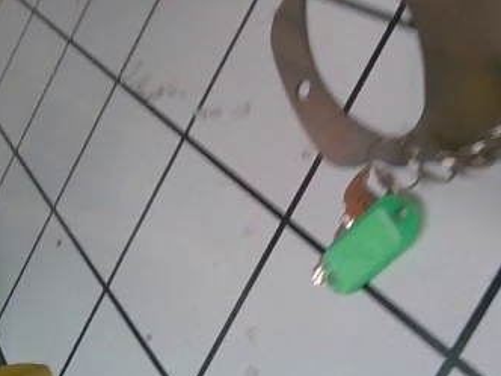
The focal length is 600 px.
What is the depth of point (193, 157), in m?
0.323
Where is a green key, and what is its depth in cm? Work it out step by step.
Position in the image: (385, 230)
Opposite edges: (325, 282), (417, 202)
Size in pixels = √((417 - 325)² + (282 - 202)²) = 122 px
Real size ≈ 5.0 cm
Distance = focal length × real size / size in pixels = 600 × 5.0 / 122 = 24.6 cm
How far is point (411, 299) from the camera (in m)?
0.218
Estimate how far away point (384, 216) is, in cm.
22.9
